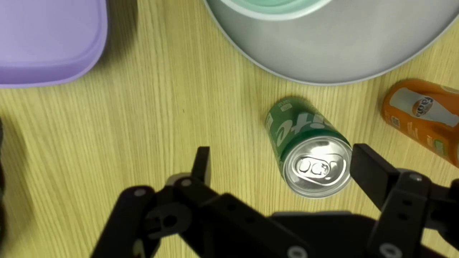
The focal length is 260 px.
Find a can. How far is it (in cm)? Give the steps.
Pixel: (305, 132)
Edges: (280, 174), (330, 124)
Size in the image = sqrt((330 - 280)^2 + (174 - 124)^2) = 71 px
True size ≈ 5.5 cm
Distance = focal length * true size / size in the image = 260 * 5.5 / 71 = 20.1 cm
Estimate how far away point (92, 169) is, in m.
0.300
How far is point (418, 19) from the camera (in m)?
0.250
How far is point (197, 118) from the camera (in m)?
0.281
